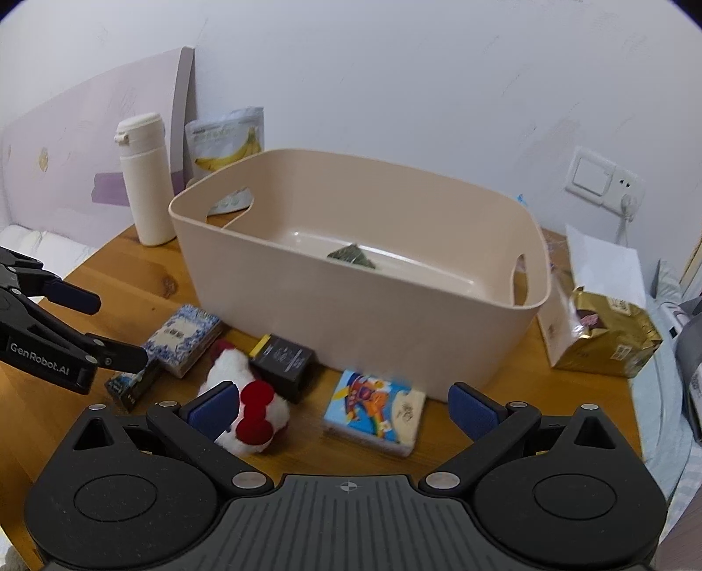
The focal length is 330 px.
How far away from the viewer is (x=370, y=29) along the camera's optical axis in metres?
0.408

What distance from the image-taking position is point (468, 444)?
225 mm

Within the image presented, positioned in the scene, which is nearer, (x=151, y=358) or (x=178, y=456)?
(x=178, y=456)

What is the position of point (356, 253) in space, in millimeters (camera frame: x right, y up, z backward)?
(9, 58, -340)

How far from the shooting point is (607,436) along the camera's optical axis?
0.209 feet

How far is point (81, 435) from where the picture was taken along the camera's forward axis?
0.061 meters

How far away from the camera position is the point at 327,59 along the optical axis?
464 mm

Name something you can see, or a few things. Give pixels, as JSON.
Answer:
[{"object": "crumpled green wrapper", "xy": [351, 256]}]

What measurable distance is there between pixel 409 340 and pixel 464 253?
19.5 centimetres

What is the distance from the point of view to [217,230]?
0.197 metres

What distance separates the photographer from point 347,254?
337 millimetres

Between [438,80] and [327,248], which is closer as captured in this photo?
[327,248]

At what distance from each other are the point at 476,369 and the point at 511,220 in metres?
0.176

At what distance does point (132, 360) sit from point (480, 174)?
58.2 centimetres

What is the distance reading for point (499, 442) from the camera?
2.76 inches

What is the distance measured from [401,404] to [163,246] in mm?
371

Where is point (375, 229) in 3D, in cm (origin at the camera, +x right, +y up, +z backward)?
(3.3, 9.4, -38.0)

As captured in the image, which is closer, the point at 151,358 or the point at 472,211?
the point at 151,358
